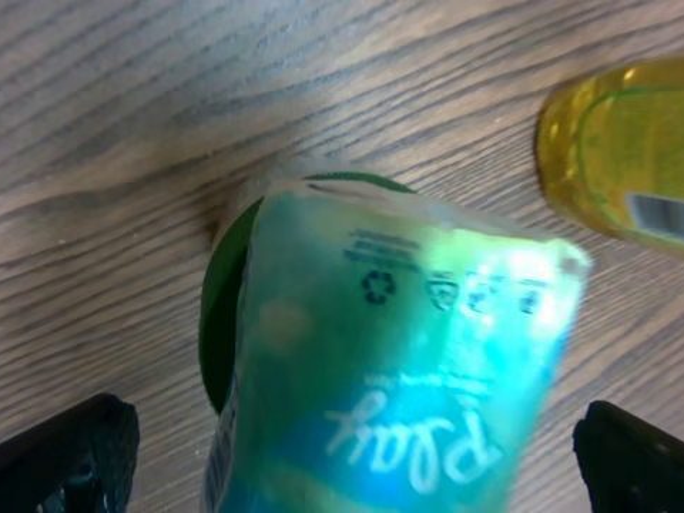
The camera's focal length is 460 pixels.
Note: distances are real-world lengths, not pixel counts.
range the spot at pixel (304, 144) to the spot at pixel (195, 295): 6.8 centimeters
range the spot at pixel (312, 244) to the spot at pixel (242, 141): 10.7 centimeters
range the spot at pixel (34, 143) to the spot at pixel (402, 37): 12.6 centimeters
the spot at pixel (34, 143) z distance from camera: 14.8 centimeters
the spot at pixel (312, 244) z-depth: 6.4 centimeters
farther object (the spot at pixel (405, 309) | the spot at pixel (304, 144)): the spot at pixel (304, 144)
camera depth of the spot at pixel (195, 295): 17.2 centimeters
distance camera to the spot at pixel (242, 141): 16.0 centimeters
